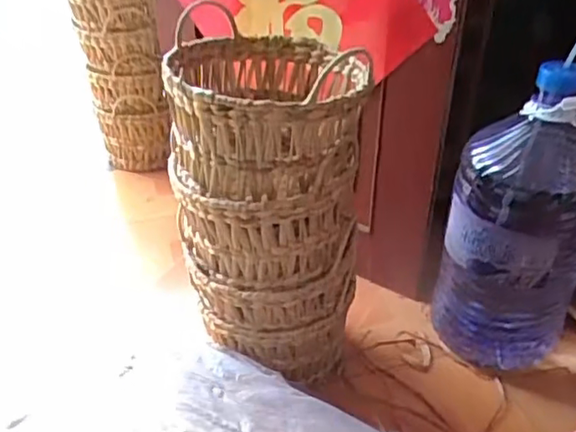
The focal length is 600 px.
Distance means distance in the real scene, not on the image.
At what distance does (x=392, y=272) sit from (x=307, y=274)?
44.3 cm

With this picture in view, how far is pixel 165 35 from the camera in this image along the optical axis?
1414 mm

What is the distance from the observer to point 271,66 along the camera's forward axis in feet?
3.05

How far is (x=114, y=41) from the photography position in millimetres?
1434

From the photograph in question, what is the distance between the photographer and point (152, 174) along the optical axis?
1607mm

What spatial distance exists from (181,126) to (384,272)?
24.67 inches

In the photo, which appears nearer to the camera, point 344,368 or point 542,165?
point 542,165

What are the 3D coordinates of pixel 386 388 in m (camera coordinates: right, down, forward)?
(0.164, 0.288, 0.988)

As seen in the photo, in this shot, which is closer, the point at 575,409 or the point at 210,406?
the point at 210,406

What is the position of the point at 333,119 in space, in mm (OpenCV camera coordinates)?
(53, -114, 729)

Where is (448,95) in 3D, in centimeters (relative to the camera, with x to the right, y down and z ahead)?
(27.4, -20.4, 106.0)

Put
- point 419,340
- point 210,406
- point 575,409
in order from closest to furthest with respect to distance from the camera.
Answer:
point 210,406 < point 575,409 < point 419,340

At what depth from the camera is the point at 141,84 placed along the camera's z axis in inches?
59.78

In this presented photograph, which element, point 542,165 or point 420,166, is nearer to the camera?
point 542,165

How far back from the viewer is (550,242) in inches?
33.89

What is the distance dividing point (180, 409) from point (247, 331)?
0.833ft

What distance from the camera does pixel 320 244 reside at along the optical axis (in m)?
0.82

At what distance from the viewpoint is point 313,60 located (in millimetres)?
906

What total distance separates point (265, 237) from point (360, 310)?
17.13 inches

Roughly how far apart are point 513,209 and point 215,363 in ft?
1.56

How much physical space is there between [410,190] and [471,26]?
313 mm

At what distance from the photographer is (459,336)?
41.43 inches

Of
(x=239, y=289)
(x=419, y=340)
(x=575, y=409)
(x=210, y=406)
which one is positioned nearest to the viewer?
(x=210, y=406)
